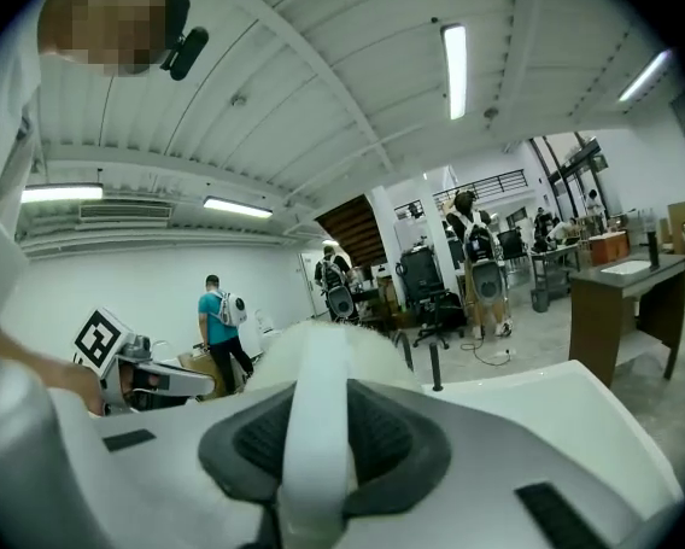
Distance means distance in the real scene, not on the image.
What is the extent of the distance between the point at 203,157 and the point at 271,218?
2006 millimetres

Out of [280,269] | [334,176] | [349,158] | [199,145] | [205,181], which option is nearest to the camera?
[199,145]

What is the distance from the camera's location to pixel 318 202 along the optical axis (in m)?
3.469

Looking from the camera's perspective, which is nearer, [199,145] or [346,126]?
[199,145]

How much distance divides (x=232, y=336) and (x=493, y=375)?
2.744m

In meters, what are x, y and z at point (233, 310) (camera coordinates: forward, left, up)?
(1.969, 1.324, -0.426)

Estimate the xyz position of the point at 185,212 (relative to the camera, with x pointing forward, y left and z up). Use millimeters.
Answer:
(2302, 2503, 1042)

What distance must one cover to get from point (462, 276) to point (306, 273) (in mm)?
3677

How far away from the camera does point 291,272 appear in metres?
4.651

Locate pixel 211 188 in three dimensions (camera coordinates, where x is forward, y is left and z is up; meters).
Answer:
(2.113, 1.816, 1.244)

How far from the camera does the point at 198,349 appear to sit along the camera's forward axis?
1961 millimetres

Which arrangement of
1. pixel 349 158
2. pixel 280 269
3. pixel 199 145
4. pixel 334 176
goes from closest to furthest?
pixel 199 145, pixel 349 158, pixel 334 176, pixel 280 269

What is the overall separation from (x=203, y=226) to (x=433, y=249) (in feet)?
13.907

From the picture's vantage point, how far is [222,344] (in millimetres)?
1827

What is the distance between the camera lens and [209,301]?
72.37 inches

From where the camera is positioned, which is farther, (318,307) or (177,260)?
(318,307)

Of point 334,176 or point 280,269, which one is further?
point 280,269

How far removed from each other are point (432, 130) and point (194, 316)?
15.435 feet

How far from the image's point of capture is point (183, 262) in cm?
250.1

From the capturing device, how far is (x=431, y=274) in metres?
3.046

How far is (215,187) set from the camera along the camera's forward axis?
2.126m

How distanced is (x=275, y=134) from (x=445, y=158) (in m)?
2.570

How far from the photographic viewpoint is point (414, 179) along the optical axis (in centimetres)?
277.9
